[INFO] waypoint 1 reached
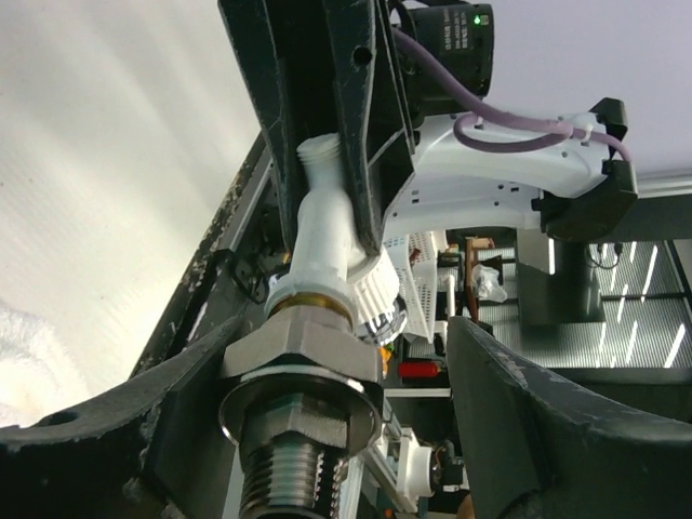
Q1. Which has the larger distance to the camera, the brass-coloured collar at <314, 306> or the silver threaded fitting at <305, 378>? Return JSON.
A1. {"estimate": "brass-coloured collar"}

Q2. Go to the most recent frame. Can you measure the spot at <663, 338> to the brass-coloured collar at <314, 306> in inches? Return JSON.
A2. {"estimate_in": 183.2}

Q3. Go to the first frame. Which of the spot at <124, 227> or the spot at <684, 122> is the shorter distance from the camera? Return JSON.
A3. {"estimate": "spot at <124, 227>"}

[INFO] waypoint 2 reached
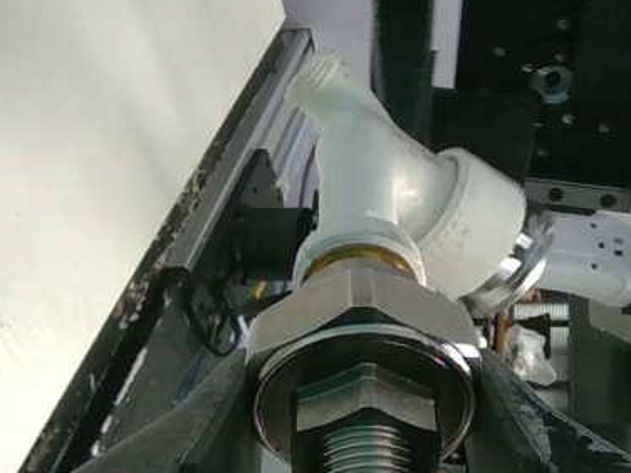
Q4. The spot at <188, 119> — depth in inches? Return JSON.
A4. {"estimate_in": 22.2}

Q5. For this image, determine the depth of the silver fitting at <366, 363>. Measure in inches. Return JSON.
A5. {"estimate_in": 4.8}

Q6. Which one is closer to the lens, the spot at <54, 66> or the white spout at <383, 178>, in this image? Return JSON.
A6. {"estimate": "white spout at <383, 178>"}

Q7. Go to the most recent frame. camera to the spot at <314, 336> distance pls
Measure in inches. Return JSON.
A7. {"estimate_in": 4.7}

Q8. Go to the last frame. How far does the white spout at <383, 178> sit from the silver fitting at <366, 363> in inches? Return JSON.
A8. {"estimate_in": 2.6}

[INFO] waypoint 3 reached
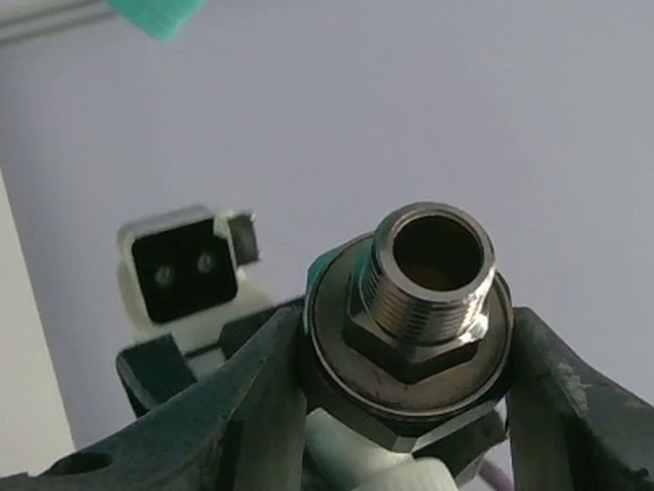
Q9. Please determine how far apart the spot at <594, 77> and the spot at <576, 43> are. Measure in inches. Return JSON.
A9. {"estimate_in": 2.0}

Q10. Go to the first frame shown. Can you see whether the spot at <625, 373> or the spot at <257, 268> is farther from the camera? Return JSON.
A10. {"estimate": "spot at <625, 373>"}

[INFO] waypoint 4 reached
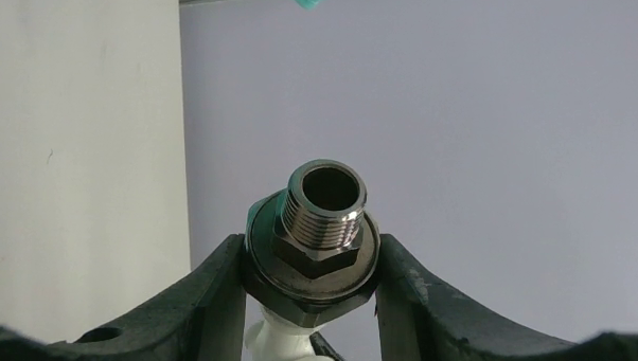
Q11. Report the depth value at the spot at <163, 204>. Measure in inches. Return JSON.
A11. {"estimate_in": 27.8}

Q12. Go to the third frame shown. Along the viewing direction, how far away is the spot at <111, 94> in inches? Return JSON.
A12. {"estimate_in": 34.8}

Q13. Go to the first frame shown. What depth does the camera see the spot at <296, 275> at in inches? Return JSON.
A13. {"estimate_in": 5.4}

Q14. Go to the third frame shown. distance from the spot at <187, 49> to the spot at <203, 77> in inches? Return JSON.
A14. {"estimate_in": 1.6}

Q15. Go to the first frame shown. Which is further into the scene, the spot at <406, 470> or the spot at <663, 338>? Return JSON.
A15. {"estimate": "spot at <663, 338>"}

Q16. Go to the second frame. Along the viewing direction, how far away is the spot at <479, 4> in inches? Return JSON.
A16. {"estimate_in": 10.0}

